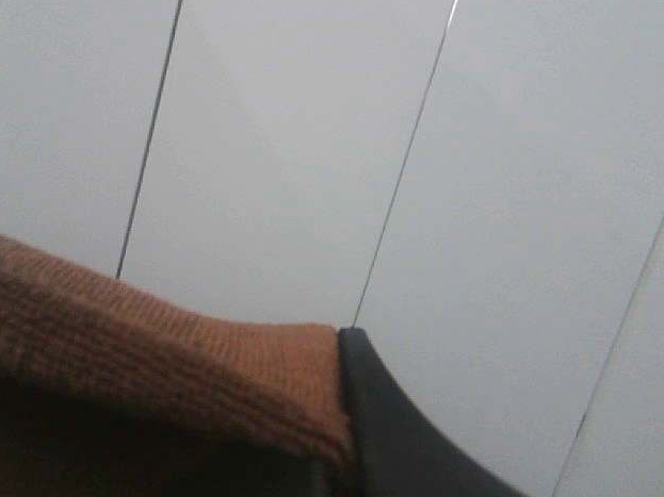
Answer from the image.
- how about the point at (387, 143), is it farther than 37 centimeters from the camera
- yes
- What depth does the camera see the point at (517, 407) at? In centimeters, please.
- 75.4 centimeters
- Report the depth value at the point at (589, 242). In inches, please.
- 27.7 inches
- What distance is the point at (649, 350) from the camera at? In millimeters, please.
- 733 millimeters
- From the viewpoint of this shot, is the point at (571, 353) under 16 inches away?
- no
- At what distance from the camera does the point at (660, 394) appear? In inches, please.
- 29.3 inches
